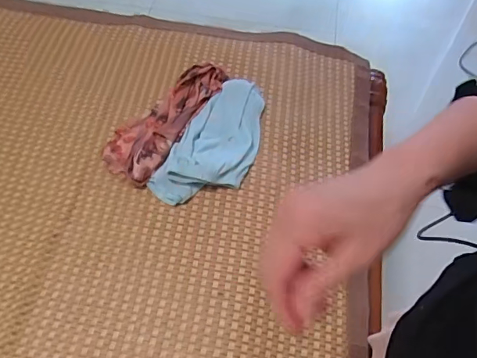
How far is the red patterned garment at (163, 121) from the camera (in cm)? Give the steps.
Edge pixels: (205, 63), (119, 173)
Actual size ≈ 26.2 cm
Size in pixels = √((205 − 119)² + (173 − 63)²) = 140 px
Focal length ≈ 470 px
Distance from the camera = focal length × actual size ÷ size in pixels = 470 × 26.2 ÷ 140 = 88.0 cm
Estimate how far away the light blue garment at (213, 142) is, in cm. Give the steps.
Edge pixels: (254, 83), (169, 205)
Actual size ≈ 27.2 cm
Size in pixels = √((254 − 169)² + (205 − 83)²) = 149 px
Distance from the camera = focal length × actual size ÷ size in pixels = 470 × 27.2 ÷ 149 = 85.8 cm
